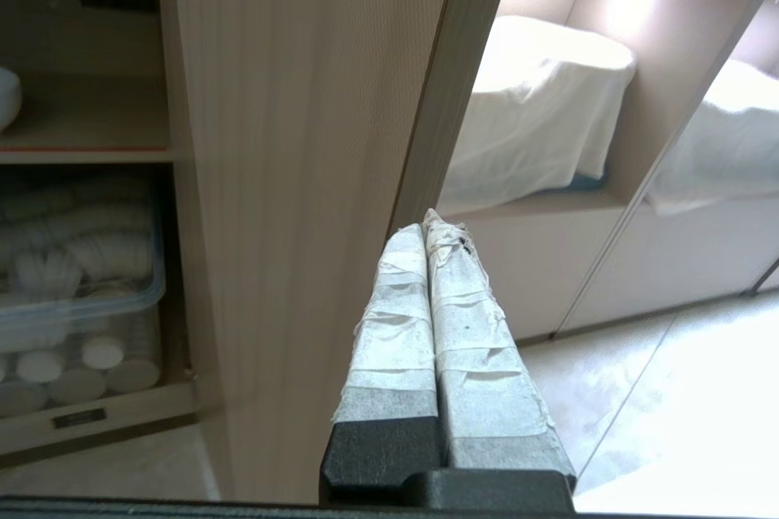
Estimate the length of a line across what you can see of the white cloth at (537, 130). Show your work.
True span ~ 34.8 cm
Edges: (517, 198), (569, 29)
Span in pixels = sqrt((569 - 517)**2 + (198 - 29)**2) = 177 px
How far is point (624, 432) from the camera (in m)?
1.111
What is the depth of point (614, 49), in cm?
90.3
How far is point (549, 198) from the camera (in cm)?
95.8
